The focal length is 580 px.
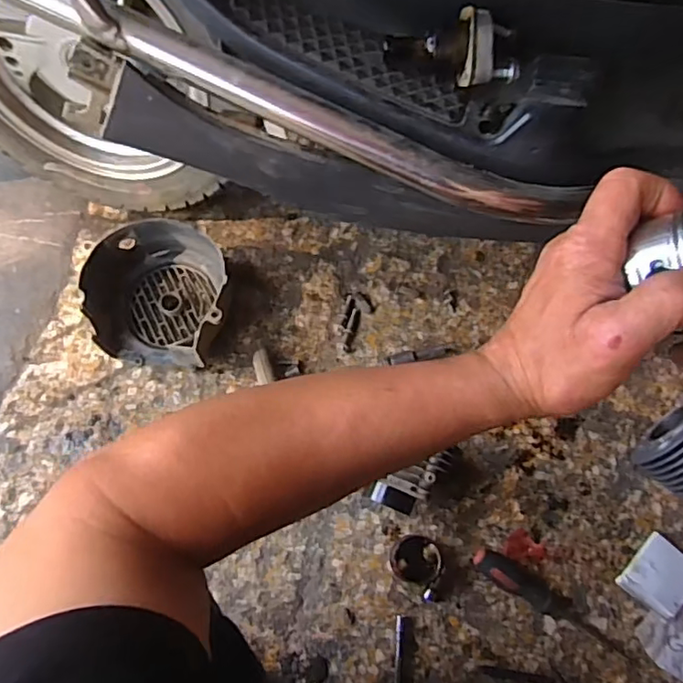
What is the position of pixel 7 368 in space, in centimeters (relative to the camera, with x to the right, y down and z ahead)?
(-41.8, 3.5, 72.1)

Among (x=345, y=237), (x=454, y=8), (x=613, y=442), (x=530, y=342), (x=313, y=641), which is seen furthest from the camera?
(x=345, y=237)

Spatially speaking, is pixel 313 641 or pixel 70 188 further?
pixel 70 188

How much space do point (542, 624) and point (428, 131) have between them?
54.1 cm

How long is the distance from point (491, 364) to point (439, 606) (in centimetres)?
44.1

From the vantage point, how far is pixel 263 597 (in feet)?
2.074

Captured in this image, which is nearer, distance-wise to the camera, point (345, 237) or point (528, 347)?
point (528, 347)

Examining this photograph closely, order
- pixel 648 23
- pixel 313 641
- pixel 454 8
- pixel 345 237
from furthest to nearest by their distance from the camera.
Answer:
pixel 345 237 > pixel 313 641 > pixel 648 23 > pixel 454 8

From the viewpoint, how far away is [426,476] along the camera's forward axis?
59.1cm

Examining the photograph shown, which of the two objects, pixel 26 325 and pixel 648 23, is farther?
pixel 26 325

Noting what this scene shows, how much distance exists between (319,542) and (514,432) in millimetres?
267

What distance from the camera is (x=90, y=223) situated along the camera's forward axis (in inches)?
31.22

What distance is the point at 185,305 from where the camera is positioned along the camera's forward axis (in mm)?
739

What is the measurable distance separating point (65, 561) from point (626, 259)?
0.926ft

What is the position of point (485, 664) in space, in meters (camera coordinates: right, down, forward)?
(0.158, 0.352, 0.608)

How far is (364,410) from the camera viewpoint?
0.285 m

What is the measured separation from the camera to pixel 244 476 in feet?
0.881

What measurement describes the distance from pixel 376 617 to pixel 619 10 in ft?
1.906

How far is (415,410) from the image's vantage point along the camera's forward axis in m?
0.286

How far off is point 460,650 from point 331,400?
18.51 inches

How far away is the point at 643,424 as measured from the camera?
69.3 centimetres

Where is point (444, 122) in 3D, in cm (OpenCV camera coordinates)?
(5.8, -12.3, 34.4)

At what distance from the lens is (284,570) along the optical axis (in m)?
0.643
